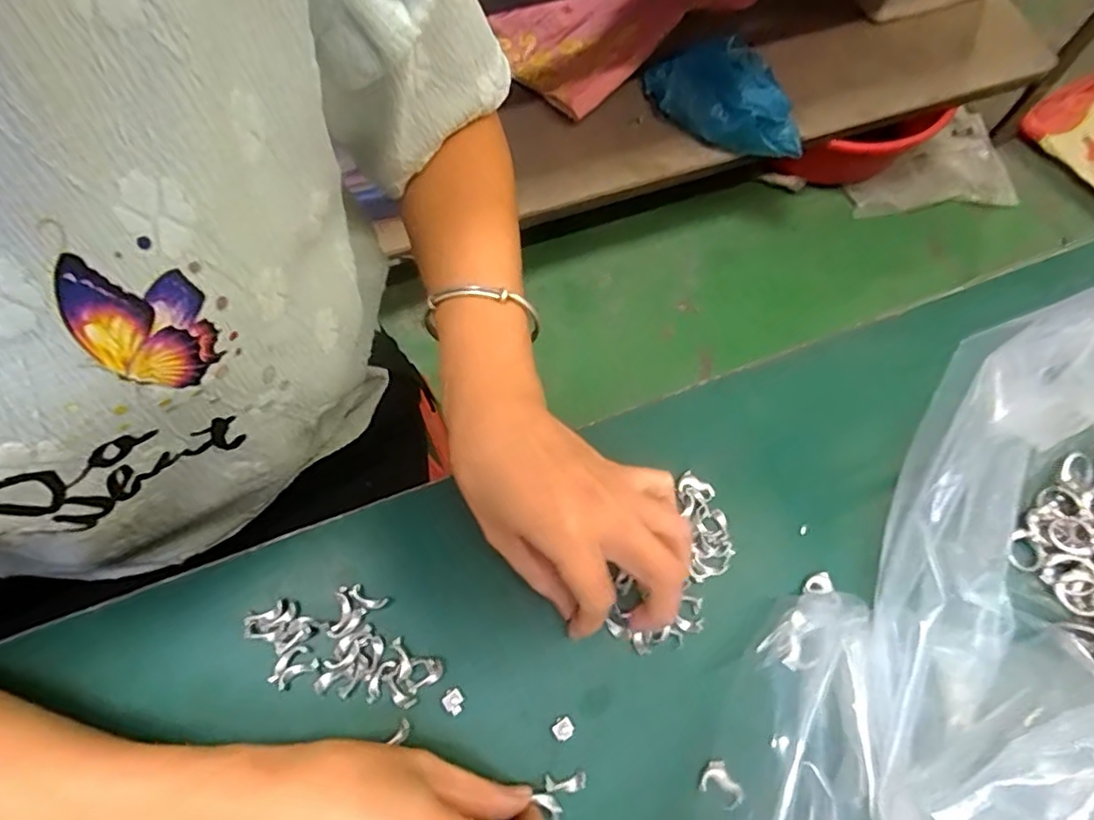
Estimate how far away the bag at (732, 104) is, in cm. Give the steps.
Endpoints: (644, 94), (787, 95)
Physical span ≈ 24.9 cm
Span in the image = sqrt((787 - 644)^2 + (95 - 94)^2) = 143 px
Focal length ≈ 600 px
Distance from the camera = focal length * physical span / span in the image = 600 * 24.9 / 143 = 104.5 cm
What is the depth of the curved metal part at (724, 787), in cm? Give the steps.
Endpoints: (701, 769), (744, 799)
Physical span ≈ 2.4 cm
Span in the image = sqrt((744 - 701)^2 + (799 - 769)^2) = 52 px
Distance from the camera = focal length * physical span / span in the image = 600 * 2.4 / 52 = 27.7 cm
